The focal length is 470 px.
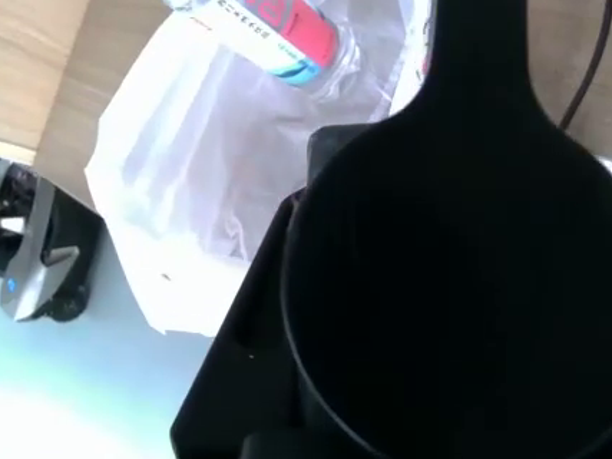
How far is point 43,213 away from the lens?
4.985 ft

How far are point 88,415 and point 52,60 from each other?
1343mm

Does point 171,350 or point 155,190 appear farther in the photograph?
point 171,350

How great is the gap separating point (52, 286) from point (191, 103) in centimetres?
140.9

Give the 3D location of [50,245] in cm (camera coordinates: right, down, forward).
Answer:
(-79.4, 5.1, 153.2)

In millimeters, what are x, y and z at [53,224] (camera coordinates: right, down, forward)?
(-783, -16, 1526)

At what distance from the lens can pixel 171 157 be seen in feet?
1.260

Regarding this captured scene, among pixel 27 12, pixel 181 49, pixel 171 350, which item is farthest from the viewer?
pixel 171 350

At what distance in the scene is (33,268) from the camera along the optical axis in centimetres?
151.8

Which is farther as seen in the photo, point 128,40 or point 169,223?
point 128,40

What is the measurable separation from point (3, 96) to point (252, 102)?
14.62 inches

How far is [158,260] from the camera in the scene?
34.0 centimetres

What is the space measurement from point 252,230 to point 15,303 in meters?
1.439

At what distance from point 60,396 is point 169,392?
599 mm

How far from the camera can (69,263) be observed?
5.218ft

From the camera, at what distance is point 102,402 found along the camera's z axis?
5.109 feet

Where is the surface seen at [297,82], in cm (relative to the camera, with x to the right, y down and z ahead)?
(-0.5, -10.7, 34.3)

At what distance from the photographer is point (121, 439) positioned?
4.840 feet

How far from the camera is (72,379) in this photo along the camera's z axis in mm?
1684

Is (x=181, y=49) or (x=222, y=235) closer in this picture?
(x=181, y=49)

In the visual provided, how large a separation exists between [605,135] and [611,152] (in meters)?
0.010

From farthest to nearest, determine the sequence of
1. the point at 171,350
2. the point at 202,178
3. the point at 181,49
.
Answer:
1. the point at 171,350
2. the point at 202,178
3. the point at 181,49

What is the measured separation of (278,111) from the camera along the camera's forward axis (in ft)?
1.316
